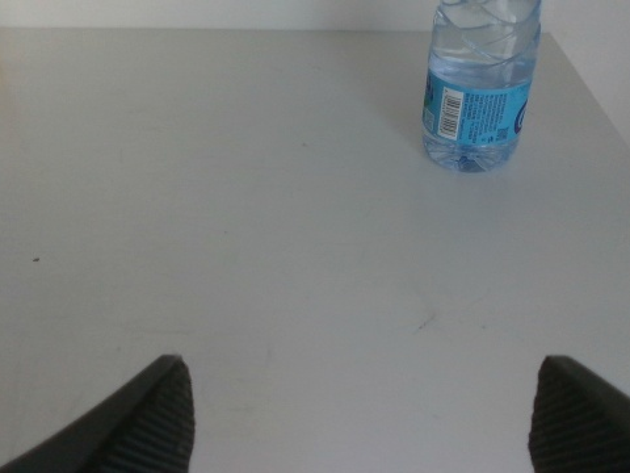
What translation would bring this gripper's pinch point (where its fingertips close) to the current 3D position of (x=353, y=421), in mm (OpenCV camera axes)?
(6, 47, 133)

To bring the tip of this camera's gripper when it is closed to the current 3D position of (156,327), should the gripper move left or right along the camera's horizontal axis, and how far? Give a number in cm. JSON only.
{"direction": "left", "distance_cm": 8.8}

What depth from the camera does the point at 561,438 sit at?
10.4 centimetres

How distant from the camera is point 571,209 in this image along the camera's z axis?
0.363 meters

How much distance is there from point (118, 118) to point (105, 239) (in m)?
0.145

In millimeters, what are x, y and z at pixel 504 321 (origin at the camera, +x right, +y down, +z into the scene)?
(94, 42, 293)

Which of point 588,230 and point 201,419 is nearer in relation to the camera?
point 201,419

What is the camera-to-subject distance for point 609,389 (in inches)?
3.85

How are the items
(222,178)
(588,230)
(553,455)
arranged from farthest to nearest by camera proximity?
(222,178) > (588,230) > (553,455)

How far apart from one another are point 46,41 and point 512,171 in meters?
0.446

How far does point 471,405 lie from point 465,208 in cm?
14.4

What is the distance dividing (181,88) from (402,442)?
35.6 cm

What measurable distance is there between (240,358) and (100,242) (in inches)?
4.82

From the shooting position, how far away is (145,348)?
284 mm

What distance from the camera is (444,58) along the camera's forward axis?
35.6 cm

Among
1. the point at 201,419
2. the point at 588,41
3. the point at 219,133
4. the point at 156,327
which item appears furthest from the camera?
the point at 588,41

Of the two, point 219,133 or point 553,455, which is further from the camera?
point 219,133

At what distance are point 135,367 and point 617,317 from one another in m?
0.234

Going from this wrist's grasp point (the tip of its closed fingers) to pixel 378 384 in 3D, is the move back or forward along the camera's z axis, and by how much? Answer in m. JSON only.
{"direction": "forward", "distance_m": 0.147}

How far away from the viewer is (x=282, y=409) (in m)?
0.256

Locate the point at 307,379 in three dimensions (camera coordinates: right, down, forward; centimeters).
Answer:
(-0.3, 6.4, 26.8)

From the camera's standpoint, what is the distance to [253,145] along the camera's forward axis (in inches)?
16.76

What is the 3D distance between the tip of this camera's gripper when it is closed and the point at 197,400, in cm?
16.1

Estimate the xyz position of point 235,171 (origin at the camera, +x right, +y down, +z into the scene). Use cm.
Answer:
(-5.3, -4.3, 39.9)

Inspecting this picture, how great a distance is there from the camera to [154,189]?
1.260 ft

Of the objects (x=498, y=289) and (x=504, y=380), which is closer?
(x=504, y=380)

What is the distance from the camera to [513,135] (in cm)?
37.8
